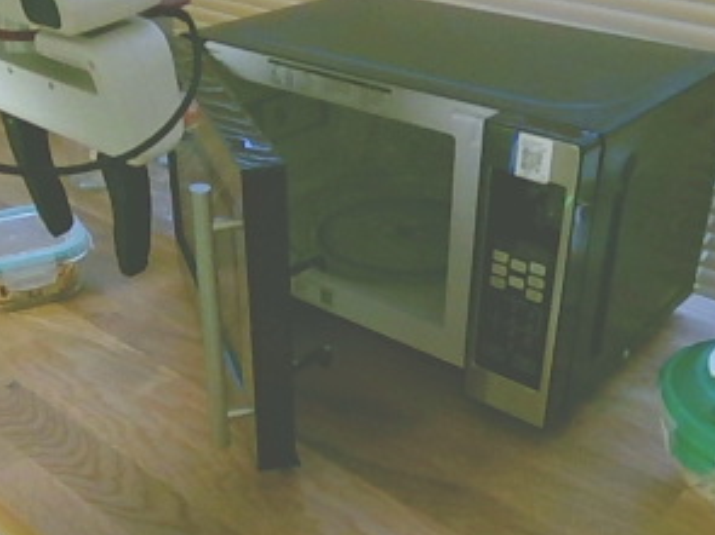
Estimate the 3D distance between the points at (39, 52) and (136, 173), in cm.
8.9
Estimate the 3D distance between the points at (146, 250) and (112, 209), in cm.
4.1
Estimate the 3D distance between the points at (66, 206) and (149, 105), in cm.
17.9
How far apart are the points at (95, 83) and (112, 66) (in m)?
0.03
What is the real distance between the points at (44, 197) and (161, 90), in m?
0.17
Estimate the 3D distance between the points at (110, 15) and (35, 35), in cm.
5.6
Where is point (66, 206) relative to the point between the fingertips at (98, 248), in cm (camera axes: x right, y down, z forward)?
-2.6, -3.0, 1.7
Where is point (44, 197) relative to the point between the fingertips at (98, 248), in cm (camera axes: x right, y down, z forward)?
-3.7, -3.5, 0.0
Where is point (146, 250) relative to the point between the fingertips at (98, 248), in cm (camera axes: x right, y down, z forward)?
4.0, 0.4, -3.3
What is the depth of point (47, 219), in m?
0.68
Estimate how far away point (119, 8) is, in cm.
51.6
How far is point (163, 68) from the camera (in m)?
0.54
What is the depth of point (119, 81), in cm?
52.2
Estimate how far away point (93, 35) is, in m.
0.52
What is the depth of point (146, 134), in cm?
54.2
